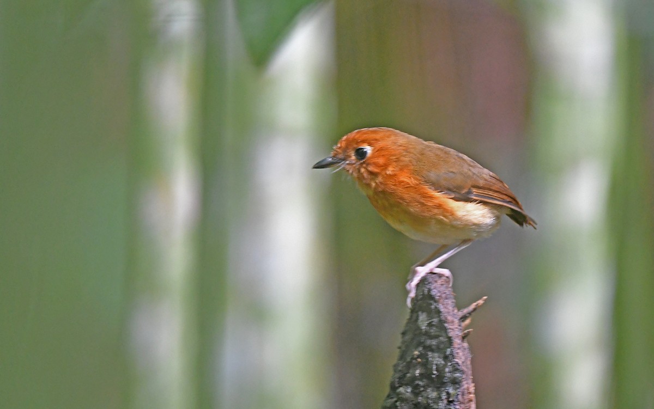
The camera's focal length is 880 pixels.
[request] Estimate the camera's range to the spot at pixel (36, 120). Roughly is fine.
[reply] The camera is 44 cm from the spot at pixel (36, 120).
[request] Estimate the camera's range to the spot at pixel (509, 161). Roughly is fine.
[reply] The camera is 44 cm from the spot at pixel (509, 161).
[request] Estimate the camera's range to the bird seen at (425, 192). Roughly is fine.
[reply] The camera is 41 cm from the bird seen at (425, 192).
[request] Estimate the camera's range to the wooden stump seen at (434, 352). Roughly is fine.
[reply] The camera is 36 cm from the wooden stump seen at (434, 352).
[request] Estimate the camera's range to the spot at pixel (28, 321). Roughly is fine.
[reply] The camera is 42 cm from the spot at pixel (28, 321).
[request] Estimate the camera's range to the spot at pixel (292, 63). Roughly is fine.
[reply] The camera is 44 cm from the spot at pixel (292, 63).
